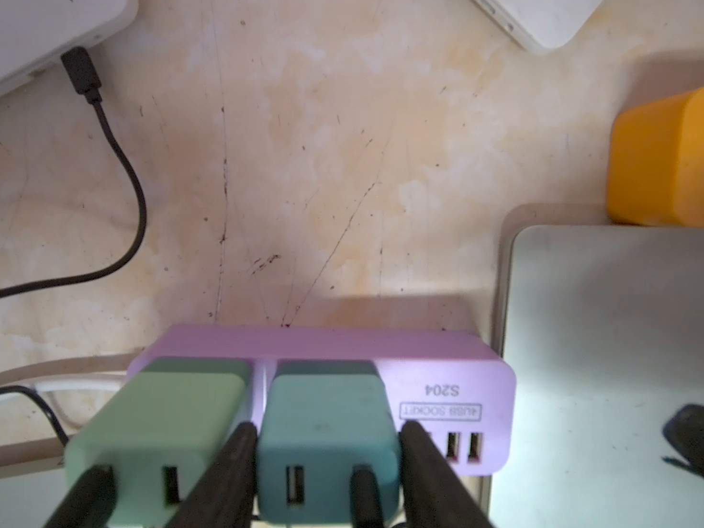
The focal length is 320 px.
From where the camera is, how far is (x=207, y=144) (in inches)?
5.53

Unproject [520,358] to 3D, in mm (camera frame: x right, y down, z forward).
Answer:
(76, 40, 156)

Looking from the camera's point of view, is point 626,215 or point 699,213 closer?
point 699,213

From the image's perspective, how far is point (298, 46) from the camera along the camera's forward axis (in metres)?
0.138

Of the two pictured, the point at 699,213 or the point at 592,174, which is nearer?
the point at 699,213

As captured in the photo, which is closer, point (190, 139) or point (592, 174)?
point (190, 139)

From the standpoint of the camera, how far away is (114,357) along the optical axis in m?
0.152

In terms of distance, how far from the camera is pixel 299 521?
8.6cm

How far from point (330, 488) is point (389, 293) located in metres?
0.088

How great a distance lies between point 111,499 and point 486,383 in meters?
0.130

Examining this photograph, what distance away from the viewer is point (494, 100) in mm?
150

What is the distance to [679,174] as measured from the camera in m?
0.132

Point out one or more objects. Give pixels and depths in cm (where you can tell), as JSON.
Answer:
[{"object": "black cable", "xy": [136, 182]}, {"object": "purple power strip", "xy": [449, 370], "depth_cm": 13.5}, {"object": "light green charger", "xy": [160, 421], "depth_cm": 8.8}, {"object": "silver laptop", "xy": [633, 346], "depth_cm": 16.0}, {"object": "orange USB hub", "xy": [698, 157], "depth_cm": 13.1}, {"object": "teal charger", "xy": [325, 431], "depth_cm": 8.9}]

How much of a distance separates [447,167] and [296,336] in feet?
0.331

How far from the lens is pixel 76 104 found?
0.132 m

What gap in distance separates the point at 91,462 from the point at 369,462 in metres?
0.072

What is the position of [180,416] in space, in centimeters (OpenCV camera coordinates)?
(-5.0, 4.1, 9.1)

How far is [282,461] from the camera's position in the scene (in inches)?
3.28
